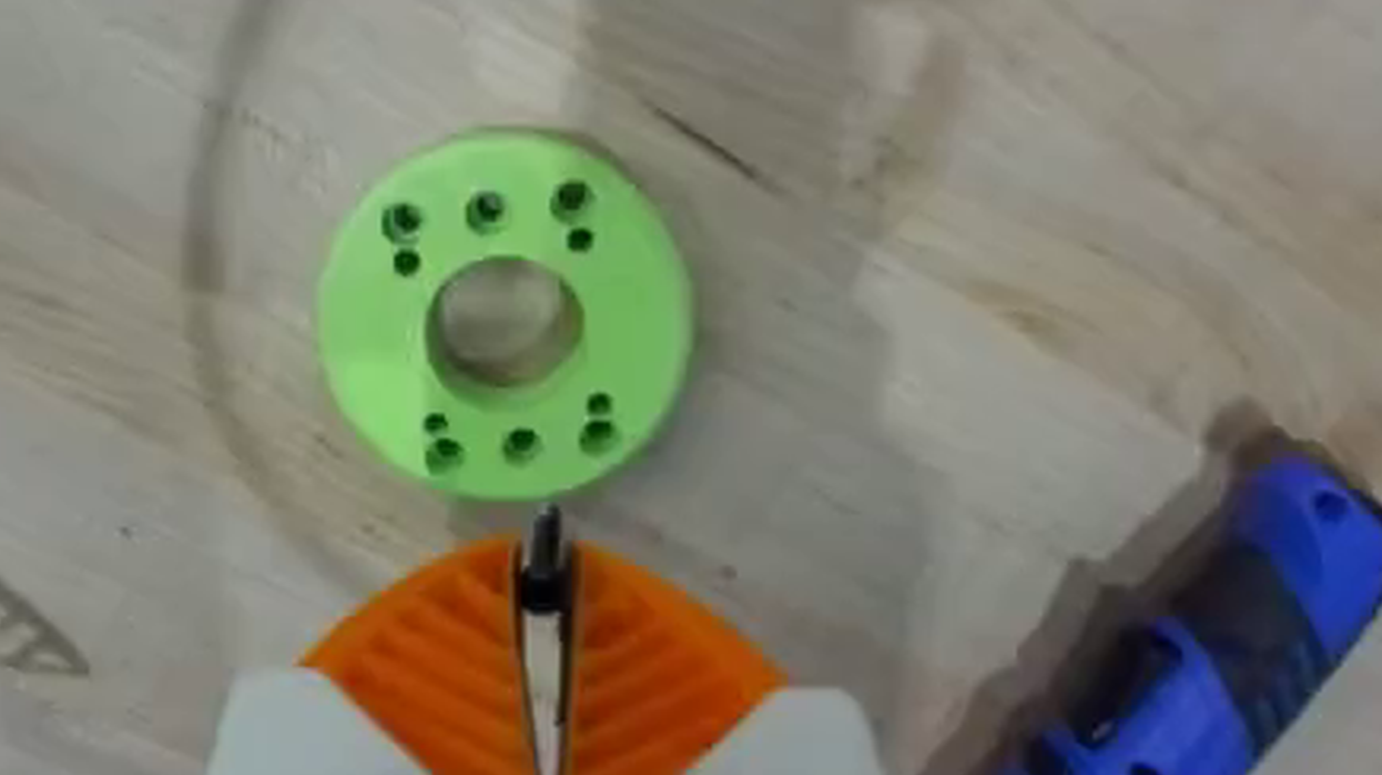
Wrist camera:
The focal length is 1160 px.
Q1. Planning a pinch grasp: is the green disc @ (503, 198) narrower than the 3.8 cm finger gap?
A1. no

